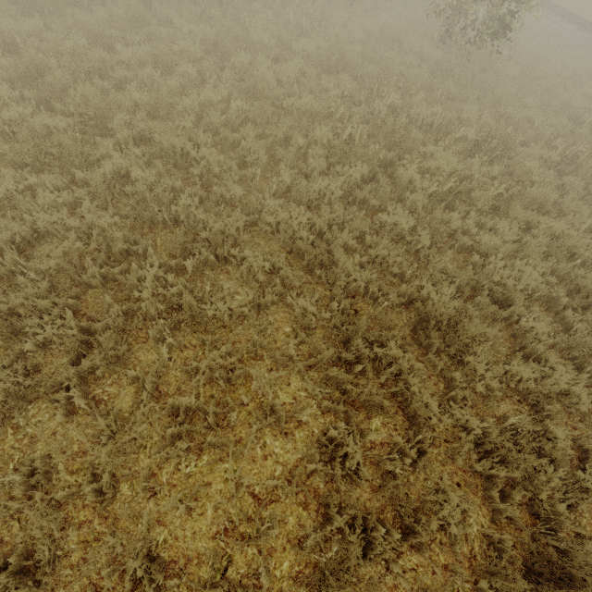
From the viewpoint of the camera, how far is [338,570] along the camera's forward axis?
266 cm

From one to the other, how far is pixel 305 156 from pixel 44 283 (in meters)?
5.25

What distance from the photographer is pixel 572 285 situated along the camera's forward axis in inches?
211

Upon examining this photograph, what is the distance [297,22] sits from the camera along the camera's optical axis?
372 inches

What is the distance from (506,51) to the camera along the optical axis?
38.1 ft

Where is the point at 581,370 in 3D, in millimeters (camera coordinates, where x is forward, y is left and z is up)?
(4645, -4478, -1168)

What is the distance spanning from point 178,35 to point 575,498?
10802 millimetres

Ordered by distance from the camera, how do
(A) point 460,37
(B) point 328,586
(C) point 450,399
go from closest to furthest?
1. (B) point 328,586
2. (C) point 450,399
3. (A) point 460,37

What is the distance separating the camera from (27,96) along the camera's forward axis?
553 centimetres

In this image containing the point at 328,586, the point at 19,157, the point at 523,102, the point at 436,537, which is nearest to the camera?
the point at 328,586

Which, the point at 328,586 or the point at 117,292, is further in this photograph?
the point at 117,292

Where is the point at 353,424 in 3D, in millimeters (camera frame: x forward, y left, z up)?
(3510, -686, -1519)

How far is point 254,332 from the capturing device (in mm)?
4094

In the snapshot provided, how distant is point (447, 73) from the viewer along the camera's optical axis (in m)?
9.44

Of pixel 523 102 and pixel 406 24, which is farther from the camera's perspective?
pixel 406 24

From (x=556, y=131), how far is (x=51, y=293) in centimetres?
1200

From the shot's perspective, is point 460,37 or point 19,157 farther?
point 460,37

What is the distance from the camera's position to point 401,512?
120 inches

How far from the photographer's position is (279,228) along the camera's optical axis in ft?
15.4

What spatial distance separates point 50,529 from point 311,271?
406 cm

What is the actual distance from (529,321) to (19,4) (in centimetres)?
1306

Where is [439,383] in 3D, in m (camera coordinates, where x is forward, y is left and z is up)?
(4.19, -2.04, -1.24)

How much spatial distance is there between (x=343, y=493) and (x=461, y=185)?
5.82 m
